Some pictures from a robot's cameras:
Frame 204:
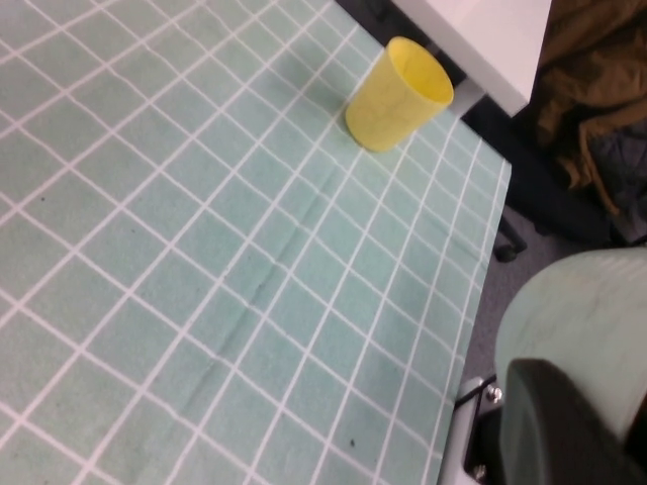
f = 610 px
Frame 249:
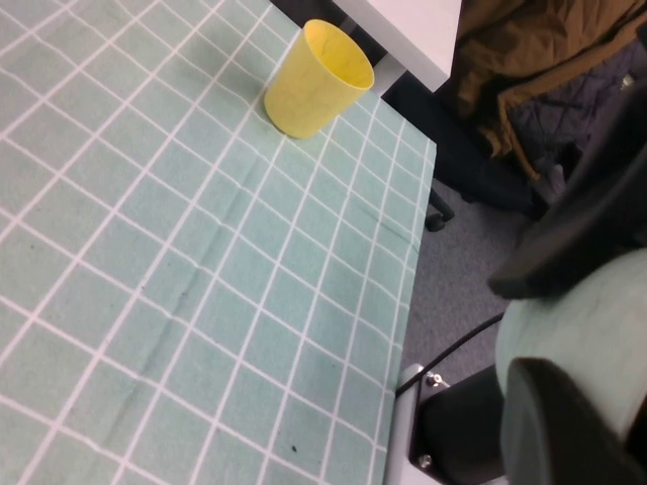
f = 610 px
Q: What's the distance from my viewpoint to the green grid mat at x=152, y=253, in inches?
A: 15.8 in.
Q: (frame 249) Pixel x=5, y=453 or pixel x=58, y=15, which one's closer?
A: Pixel x=5, y=453.
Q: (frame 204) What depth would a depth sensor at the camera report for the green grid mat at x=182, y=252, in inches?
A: 16.0 in.
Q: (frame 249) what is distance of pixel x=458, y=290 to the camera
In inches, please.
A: 76.2 in.
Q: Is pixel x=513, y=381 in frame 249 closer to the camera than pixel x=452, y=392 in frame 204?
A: Yes.
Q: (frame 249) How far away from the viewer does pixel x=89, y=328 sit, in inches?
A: 13.7 in.
